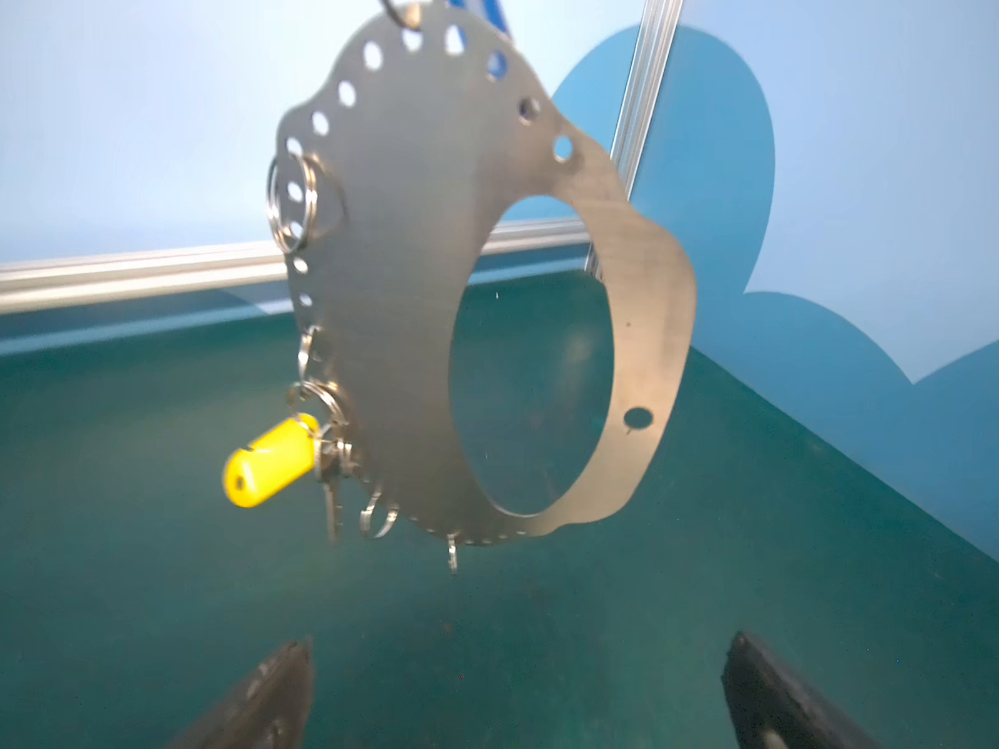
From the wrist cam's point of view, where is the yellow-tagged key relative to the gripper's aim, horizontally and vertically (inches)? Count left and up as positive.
[+3.3, +0.4]
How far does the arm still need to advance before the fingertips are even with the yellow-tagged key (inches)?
2.4
